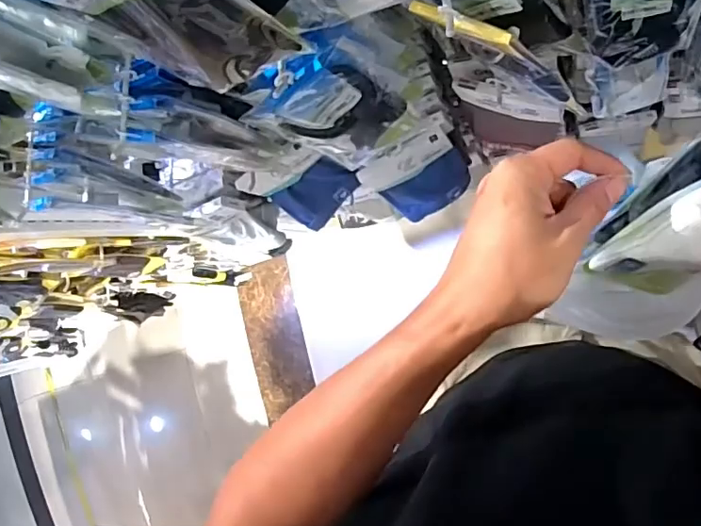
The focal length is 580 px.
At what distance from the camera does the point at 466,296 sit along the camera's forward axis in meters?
0.296

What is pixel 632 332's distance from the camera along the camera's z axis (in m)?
0.420

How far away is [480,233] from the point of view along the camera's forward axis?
0.303 metres

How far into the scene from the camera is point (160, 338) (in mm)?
2125

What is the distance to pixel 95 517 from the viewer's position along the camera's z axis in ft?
8.547

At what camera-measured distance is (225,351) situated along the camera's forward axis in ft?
6.350

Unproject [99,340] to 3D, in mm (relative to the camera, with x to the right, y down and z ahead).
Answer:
(-1124, 273, 2351)

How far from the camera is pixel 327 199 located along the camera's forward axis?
35.72 inches

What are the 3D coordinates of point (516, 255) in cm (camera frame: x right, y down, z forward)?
(8.4, -0.4, 28.8)

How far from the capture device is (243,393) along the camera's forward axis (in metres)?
1.925

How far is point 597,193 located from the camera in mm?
312

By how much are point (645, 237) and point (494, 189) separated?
127 millimetres

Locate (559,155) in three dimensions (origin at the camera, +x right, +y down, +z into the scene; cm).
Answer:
(11.2, -6.2, 30.3)
